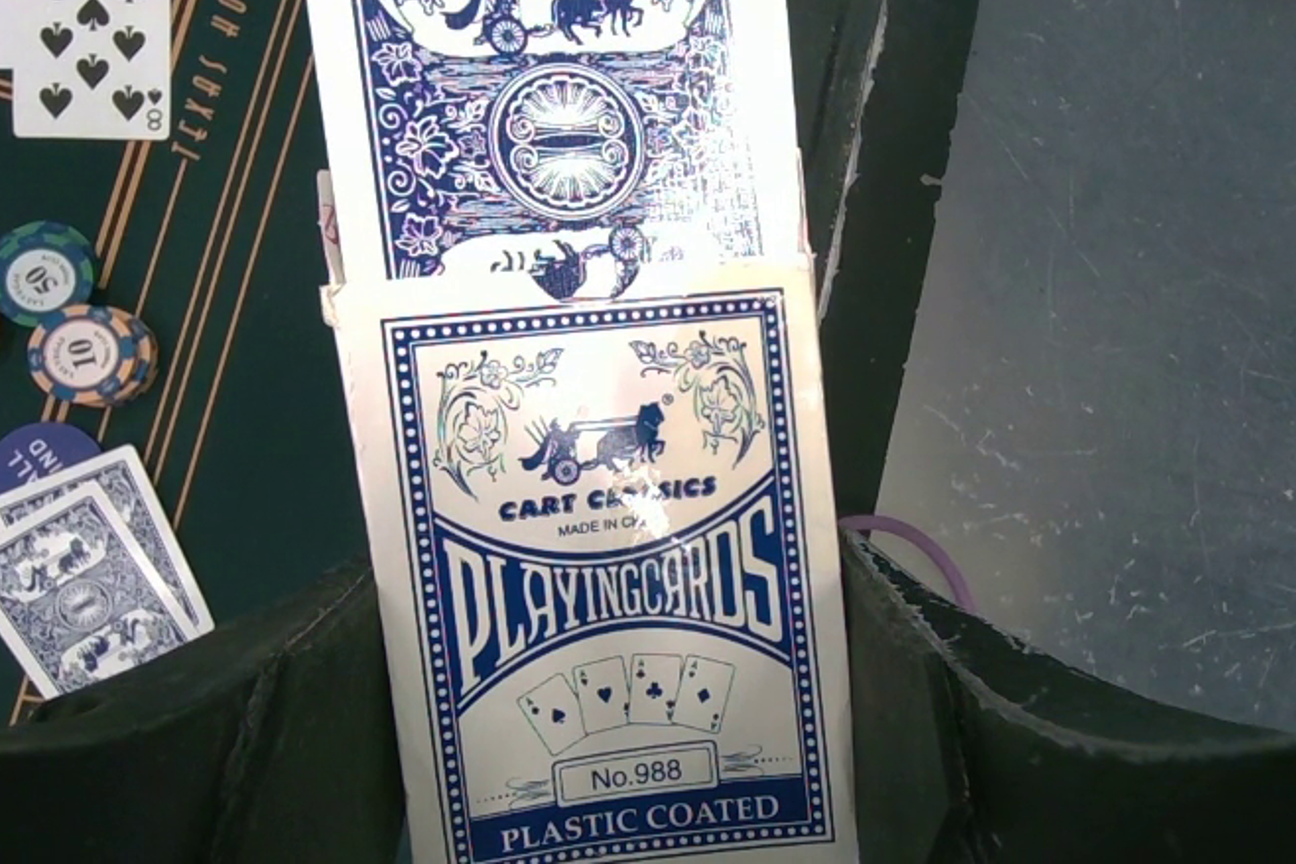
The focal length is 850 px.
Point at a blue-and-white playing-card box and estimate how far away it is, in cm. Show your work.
Pixel: (591, 435)
Edges: (380, 590), (835, 551)
Span in the image = √((835 − 380)² + (590 − 551)²) = 457 px
Physical span ≈ 6.2 cm
Depth = focal length × physical span / span in the image = 850 × 6.2 / 457 = 11.5 cm
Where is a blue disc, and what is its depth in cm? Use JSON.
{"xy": [40, 449], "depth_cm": 35.4}
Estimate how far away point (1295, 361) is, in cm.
45.3
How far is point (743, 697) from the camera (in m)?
0.12
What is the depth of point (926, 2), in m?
0.43
